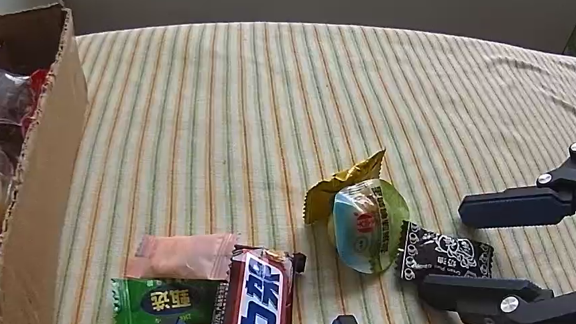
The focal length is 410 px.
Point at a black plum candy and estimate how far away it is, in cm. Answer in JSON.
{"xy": [451, 254], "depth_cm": 17.1}
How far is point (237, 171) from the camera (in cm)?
20.3
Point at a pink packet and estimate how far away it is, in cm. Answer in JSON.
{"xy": [180, 254], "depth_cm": 16.1}
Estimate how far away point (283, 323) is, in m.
0.141
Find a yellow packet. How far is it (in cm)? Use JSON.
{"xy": [344, 180], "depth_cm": 17.3}
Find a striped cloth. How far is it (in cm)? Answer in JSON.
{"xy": [233, 96], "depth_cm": 23.4}
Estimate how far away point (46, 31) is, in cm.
19.6
